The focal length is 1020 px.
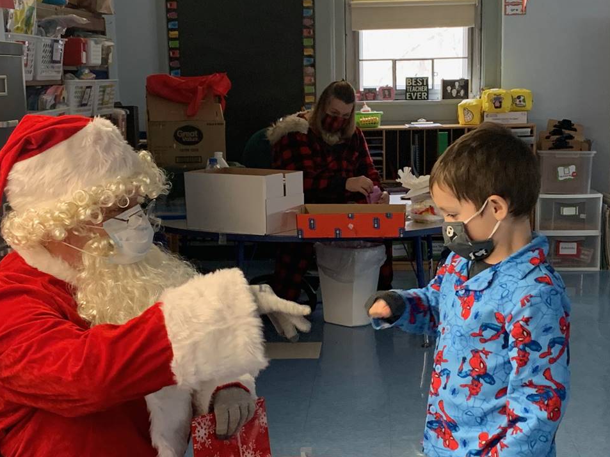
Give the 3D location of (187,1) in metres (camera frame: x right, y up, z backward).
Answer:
(-0.88, 1.69, -7.81)

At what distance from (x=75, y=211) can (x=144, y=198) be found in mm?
198

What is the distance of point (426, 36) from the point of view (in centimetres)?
804

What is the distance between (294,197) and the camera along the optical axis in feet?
17.3

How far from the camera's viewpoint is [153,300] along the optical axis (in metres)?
2.27

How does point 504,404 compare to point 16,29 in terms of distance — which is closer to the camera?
point 504,404

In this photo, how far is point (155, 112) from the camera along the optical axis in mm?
6189

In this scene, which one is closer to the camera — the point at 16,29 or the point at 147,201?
the point at 147,201

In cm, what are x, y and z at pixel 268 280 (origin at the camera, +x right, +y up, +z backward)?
(-22, -32, -620)

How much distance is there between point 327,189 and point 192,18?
276 cm

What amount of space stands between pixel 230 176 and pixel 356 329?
1.27 metres

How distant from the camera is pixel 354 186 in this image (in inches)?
217

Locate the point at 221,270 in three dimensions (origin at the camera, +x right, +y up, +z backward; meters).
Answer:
(-0.17, -0.09, -2.13)

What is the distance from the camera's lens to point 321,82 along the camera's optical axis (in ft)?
25.8

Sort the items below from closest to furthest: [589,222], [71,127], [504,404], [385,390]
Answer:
[504,404] < [71,127] < [385,390] < [589,222]

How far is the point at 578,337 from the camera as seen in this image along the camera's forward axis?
17.7ft

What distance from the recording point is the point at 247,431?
239 cm

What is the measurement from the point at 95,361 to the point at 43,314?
18cm

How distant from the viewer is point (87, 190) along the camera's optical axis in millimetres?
2230

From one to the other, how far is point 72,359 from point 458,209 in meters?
0.81

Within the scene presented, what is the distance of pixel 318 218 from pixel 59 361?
2.97 metres

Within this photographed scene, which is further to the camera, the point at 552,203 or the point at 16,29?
the point at 552,203

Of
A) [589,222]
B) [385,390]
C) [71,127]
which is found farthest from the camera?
[589,222]
